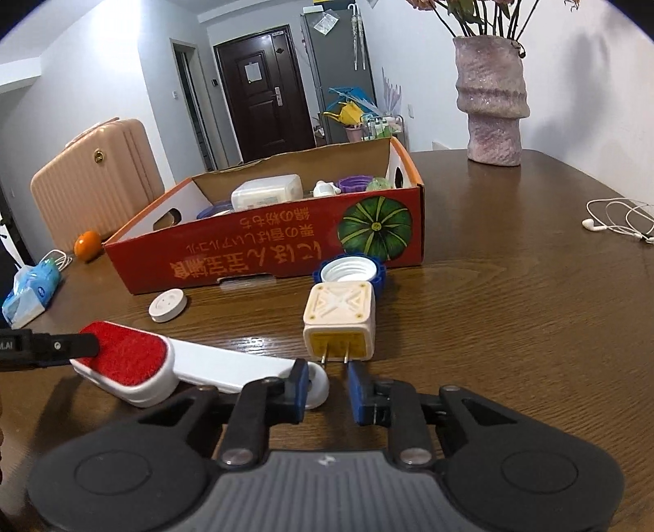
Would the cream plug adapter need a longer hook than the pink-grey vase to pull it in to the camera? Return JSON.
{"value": "no"}

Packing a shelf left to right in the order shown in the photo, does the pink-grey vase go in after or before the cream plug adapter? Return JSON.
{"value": "after"}

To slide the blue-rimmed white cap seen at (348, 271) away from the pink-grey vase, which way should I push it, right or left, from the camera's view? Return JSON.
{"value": "left"}

